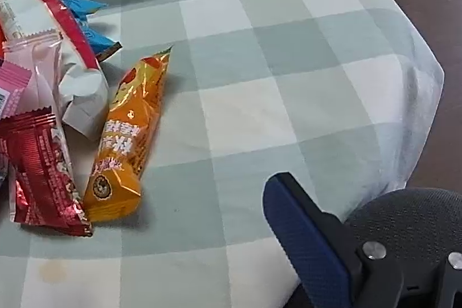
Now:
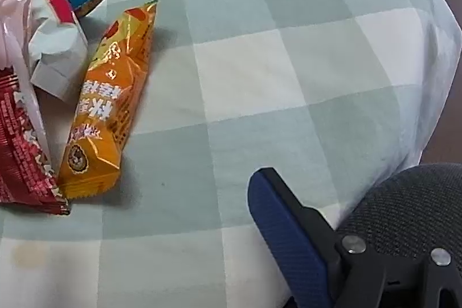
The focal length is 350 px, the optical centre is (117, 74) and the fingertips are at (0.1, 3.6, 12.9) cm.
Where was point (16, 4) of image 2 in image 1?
[48, 49]
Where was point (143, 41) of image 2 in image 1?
[157, 87]
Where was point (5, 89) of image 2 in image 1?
[43, 126]
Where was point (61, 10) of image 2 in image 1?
[87, 57]
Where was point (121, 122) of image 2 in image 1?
[139, 156]
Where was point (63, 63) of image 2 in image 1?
[89, 104]
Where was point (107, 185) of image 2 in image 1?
[128, 209]
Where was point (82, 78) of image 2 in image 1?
[105, 117]
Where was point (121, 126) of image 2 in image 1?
[138, 160]
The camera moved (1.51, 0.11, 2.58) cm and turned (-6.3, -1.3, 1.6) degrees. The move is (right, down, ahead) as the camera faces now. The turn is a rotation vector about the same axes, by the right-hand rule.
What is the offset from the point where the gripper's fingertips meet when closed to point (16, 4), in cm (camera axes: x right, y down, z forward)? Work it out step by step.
Same point in image 1: (48, 49)
Lens distortion: too large to triangulate
Estimated depth ≈ 16.8 cm
Right of the camera ≈ -5.1 cm
Down from the camera ≈ -3.5 cm
Offset = (right, down, depth) - fingertips = (-5.1, -3.5, 16.8) - (0.1, 3.6, 12.9) = (-5.2, -7.1, 3.9) cm
Between the fingers? no
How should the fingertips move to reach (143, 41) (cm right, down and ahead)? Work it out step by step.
Same point in image 1: (157, 87)
Lens distortion: small
Without the rotation = (157, 87) rotated by (6.3, 1.3, -1.6) degrees = (165, 47)
Parallax in x = 165 - 143 = 22 px
Pixels from centre = 165 - 117 = 48 px
Depth = (focal length × move right - pixels from centre × move ahead) / parallax = (350 × 1.51 - 48 × 2.58) / 22 = (528.5 - 123.84) / 22 = 404.66 / 22 = 18.4 cm
Right of the camera = (x - centre x) × depth / focal length = (143 - 117) × 18.4 / 350 = 1.4 cm
Down from the camera = (y - centre y) × depth / focal length = (41 - 74) × 18.4 / 350 = -1.7 cm
Offset = (right, down, depth) - fingertips = (1.4, -1.7, 18.4) - (0.1, 3.6, 12.9) = (1.3, -5.3, 5.5) cm
Between the fingers? no
